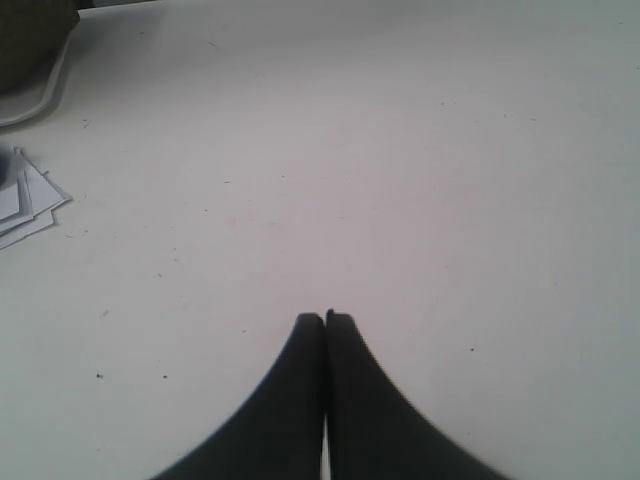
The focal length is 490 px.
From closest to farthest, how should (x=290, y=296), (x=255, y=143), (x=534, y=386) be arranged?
(x=534, y=386) → (x=290, y=296) → (x=255, y=143)

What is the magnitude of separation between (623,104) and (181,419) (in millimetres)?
385

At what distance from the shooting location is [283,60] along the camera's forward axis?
1.650 feet

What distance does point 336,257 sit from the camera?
1.002 feet

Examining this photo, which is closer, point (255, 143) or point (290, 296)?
point (290, 296)

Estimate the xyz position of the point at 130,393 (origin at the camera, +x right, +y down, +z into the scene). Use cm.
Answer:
(-9.6, 9.0, 25.5)

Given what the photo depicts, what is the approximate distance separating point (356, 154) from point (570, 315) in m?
0.19

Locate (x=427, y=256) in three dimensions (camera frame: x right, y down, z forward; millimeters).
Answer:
(66, 23, 297)

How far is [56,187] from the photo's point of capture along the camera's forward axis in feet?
1.28

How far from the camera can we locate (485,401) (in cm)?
23.1

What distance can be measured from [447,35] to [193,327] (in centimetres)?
38.7

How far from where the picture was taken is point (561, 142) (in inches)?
14.26

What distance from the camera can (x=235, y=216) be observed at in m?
0.34

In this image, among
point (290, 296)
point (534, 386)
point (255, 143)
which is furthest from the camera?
point (255, 143)

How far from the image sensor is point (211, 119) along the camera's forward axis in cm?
43.8

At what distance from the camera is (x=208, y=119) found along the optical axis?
43.9cm

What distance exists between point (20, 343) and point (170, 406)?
108 mm

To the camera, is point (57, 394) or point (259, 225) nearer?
point (57, 394)

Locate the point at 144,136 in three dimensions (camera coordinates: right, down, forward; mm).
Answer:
(-151, -71, 430)

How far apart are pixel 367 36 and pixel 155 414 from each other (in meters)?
0.42

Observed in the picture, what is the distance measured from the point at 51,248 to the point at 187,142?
135 millimetres

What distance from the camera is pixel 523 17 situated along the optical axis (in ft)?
1.67
